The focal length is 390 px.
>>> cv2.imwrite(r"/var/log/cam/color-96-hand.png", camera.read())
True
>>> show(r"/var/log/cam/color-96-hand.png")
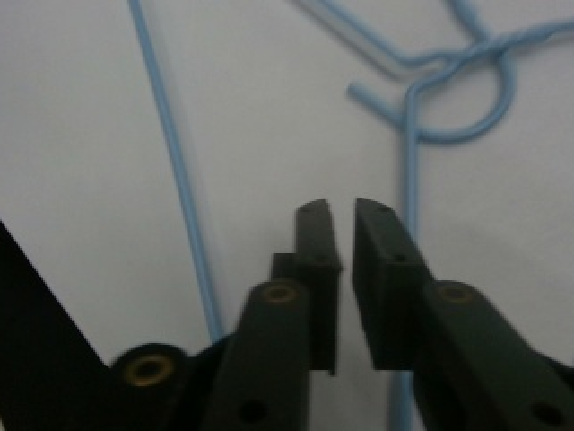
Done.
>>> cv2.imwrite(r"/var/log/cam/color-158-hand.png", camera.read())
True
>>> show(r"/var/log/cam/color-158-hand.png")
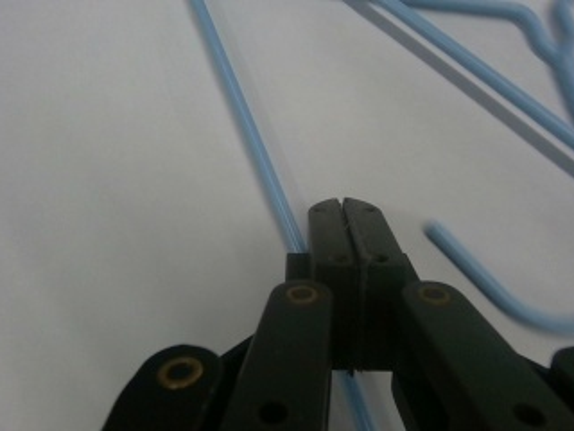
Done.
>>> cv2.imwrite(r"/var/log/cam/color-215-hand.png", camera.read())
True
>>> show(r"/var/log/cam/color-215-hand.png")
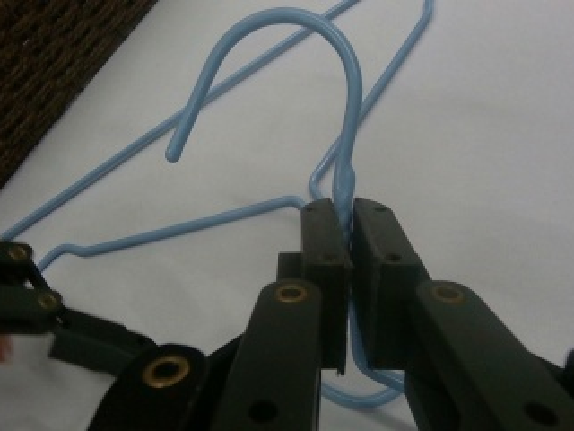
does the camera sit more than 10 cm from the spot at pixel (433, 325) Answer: No
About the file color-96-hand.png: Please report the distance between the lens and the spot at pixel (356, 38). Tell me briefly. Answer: Somewhere near 16.1 cm.
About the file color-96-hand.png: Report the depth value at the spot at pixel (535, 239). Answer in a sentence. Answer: The spot at pixel (535, 239) sits about 12.8 cm away.
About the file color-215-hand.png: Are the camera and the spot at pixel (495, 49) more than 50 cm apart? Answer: No
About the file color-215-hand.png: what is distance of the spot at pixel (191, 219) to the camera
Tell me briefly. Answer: Approximately 21.6 cm.
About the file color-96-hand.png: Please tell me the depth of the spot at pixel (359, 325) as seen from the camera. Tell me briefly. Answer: 13.2 cm.
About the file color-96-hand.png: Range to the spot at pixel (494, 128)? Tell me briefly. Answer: Around 14.0 cm.
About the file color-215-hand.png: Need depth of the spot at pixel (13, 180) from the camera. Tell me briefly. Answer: Somewhere near 27.9 cm.
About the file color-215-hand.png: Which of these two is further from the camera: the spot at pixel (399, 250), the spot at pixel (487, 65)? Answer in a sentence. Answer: The spot at pixel (487, 65) is further away.
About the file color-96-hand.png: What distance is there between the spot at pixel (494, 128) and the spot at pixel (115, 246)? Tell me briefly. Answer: Close to 15.3 cm.
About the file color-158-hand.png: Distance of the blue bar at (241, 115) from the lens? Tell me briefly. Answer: Somewhere near 13.1 cm.
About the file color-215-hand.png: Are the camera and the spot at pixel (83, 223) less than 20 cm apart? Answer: No
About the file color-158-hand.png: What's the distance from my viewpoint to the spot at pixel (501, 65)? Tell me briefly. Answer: Close to 12.2 cm.
